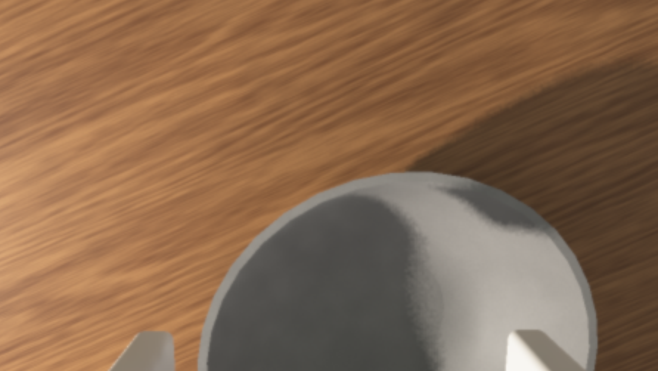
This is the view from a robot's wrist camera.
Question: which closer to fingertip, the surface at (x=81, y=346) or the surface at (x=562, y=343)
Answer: The surface at (x=562, y=343).

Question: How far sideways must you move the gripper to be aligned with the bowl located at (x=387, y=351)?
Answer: Right 2.6 cm.

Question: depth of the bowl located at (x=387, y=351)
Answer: 21.9 cm.

